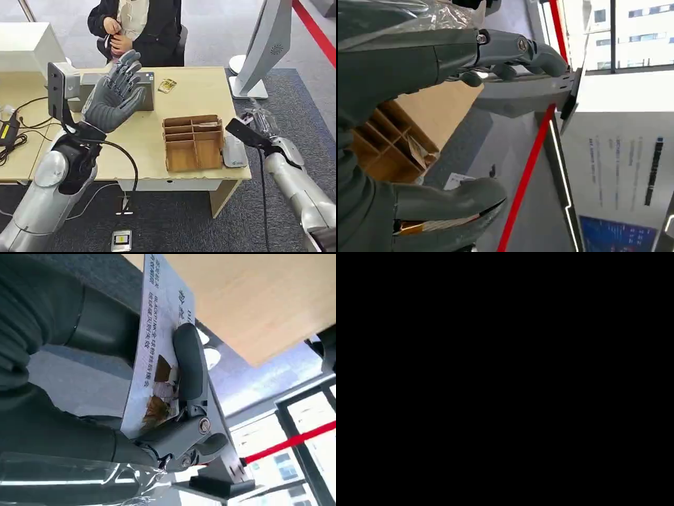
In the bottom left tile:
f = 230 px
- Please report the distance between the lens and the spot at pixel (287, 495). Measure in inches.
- Maybe 112.3in.
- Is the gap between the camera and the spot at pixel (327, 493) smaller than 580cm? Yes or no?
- Yes
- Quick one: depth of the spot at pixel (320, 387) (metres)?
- It's 2.936m away.
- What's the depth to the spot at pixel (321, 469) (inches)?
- I'd estimate 103.2in.
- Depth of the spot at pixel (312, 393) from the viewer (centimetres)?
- The spot at pixel (312, 393) sits about 294.7cm away.
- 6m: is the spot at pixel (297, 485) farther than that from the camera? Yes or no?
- No
